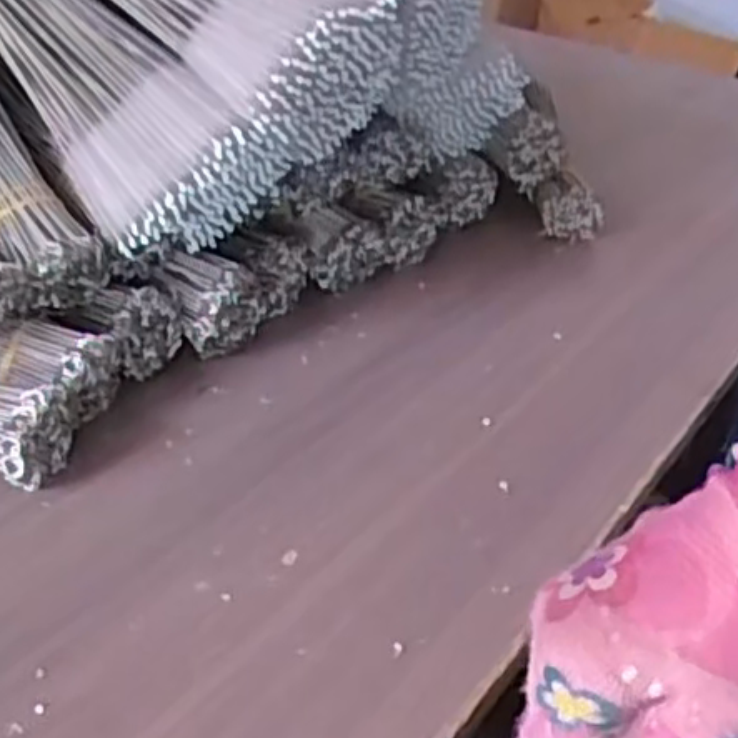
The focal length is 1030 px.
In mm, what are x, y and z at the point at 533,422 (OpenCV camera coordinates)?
(84, 28, 521)

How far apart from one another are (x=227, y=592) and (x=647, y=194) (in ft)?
2.175

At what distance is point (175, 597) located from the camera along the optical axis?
15.81 inches

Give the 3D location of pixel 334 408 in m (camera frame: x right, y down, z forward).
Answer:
(-0.017, 0.021, 0.517)

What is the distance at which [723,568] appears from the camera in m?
0.247

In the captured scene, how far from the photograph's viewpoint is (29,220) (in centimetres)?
48.2

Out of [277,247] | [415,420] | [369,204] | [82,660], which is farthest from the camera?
[369,204]

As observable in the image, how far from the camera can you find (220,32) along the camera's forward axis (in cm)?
48.8

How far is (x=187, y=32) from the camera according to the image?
499 mm

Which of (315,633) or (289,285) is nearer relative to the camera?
(315,633)

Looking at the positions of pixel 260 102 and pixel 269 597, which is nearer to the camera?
pixel 269 597

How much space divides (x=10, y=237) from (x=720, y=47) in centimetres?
211.7

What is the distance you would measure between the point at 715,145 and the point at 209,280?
606mm

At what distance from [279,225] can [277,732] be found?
33.4 centimetres

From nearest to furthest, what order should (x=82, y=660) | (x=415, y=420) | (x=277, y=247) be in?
(x=82, y=660) → (x=415, y=420) → (x=277, y=247)

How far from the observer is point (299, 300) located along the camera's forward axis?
607mm

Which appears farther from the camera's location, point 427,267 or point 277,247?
point 427,267

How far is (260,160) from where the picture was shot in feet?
1.689

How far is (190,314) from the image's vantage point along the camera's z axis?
530mm

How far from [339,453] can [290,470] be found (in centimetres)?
2.6

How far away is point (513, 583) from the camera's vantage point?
0.416 m

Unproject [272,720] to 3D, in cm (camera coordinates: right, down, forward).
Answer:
(-3.4, 12.3, 35.5)

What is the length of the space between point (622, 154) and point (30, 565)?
71.2 cm
